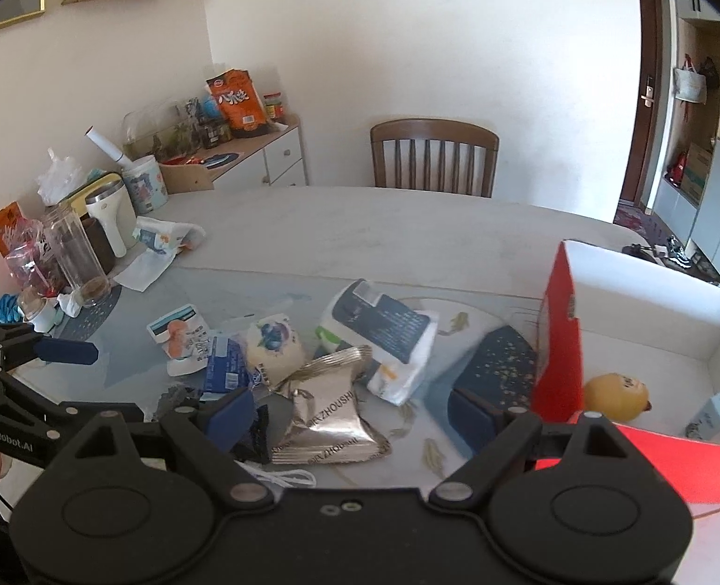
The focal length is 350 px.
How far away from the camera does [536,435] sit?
0.075 m

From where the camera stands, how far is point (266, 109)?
1121mm

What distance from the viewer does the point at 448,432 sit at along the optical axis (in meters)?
0.278

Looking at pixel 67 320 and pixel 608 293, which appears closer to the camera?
pixel 608 293

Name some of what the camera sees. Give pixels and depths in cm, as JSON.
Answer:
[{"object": "silver foil packet", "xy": [330, 419], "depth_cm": 25.9}, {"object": "red box", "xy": [641, 365], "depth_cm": 29.9}]

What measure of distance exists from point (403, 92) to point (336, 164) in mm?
399

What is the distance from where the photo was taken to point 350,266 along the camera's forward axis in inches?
18.89

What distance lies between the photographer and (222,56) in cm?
108.8

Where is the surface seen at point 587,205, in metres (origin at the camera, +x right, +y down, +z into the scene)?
(0.914, -0.362, 1.152)

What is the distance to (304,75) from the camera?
1.110 meters

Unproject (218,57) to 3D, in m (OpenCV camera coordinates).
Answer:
(-0.568, -0.968, 1.094)

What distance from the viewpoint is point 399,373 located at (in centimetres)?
29.9

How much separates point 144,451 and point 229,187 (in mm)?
914

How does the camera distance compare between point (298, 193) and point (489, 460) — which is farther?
point (298, 193)

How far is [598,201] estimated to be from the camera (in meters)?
1.124

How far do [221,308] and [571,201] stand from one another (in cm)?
131.7

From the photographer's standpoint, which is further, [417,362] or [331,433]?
[417,362]

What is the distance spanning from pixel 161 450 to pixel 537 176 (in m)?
1.393
